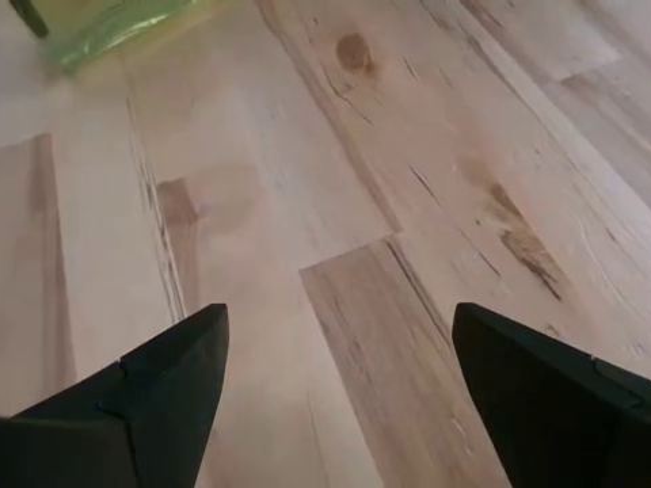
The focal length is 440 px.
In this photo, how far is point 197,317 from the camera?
9.4cm

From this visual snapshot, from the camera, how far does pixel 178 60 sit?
230mm

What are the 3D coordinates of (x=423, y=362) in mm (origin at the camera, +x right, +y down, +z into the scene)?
(33, 40, 149)

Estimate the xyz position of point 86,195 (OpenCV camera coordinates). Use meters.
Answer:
(-0.108, -0.022, 0.192)

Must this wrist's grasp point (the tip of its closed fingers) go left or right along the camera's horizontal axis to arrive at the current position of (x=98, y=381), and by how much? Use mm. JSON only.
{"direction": "left", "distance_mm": 40}

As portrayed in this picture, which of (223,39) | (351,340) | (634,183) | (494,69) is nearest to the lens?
(351,340)

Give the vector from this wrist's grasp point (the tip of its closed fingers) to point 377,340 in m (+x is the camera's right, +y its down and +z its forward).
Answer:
(0.012, 0.015, 0.044)

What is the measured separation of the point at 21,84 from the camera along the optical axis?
0.23m

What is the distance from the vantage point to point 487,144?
190 millimetres

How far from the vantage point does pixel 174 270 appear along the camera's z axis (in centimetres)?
17.2

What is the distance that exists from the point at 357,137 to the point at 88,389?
15.9cm

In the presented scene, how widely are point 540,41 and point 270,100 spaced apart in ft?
0.44

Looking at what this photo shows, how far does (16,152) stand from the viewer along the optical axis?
20.7 cm

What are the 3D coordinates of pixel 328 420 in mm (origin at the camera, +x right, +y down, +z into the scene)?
(1, 58, 143)

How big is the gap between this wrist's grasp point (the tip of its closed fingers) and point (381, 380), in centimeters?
4.8

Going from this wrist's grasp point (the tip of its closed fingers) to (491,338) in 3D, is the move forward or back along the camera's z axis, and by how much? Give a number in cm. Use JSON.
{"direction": "back", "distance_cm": 2.0}

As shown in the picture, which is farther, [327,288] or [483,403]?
[327,288]

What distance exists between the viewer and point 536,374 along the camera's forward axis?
76mm

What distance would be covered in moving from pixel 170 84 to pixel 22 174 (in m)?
0.08

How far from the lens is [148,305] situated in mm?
165

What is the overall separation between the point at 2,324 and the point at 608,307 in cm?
22.5

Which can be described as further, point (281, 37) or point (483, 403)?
point (281, 37)

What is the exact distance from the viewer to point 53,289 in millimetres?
171

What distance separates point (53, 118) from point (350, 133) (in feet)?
0.50

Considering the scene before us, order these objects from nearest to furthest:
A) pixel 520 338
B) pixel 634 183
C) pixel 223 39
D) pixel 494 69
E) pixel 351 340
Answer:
1. pixel 520 338
2. pixel 351 340
3. pixel 634 183
4. pixel 494 69
5. pixel 223 39

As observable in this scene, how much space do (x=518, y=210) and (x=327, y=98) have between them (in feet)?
0.33
